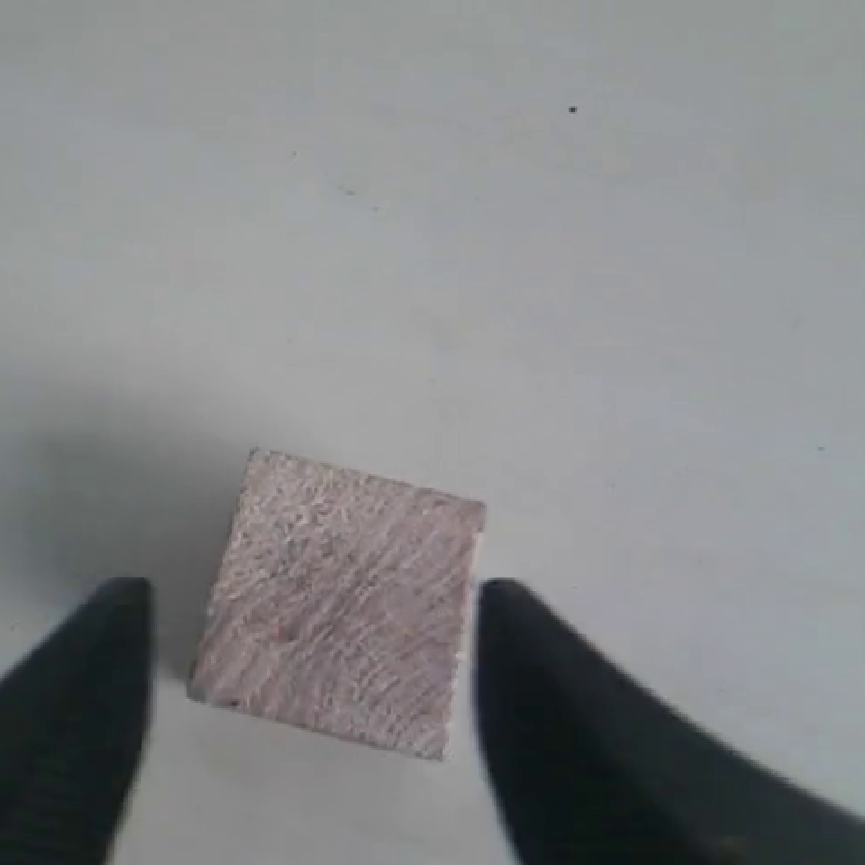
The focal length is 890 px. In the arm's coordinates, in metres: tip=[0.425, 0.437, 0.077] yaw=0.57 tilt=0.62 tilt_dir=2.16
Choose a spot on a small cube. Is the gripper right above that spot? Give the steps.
Small cube: at (339, 602)
Where the gripper would land: (304, 633)
Error right in the image ≈ 0.006 m
Error up in the image ≈ 0.006 m
Image right, in the arm's axes = (cos(yaw), sin(yaw)) = (cos(0.57), sin(0.57)) = (0.842, 0.540)
Image up, in the arm's axes = (-sin(yaw), cos(yaw)) = (-0.540, 0.842)
Move = error right × image right + error up × image up = 0.006 × (0.842, 0.540) + 0.006 × (-0.540, 0.842) = (0.002, 0.008) m
Target = tip + move = (0.425, 0.437) + (0.002, 0.008) = (0.427, 0.445) m
Length of the move = √(0.002² + 0.008²) = 0.008 m
Lined up (within 0.02 m)? 0.008 < 0.02, so yes
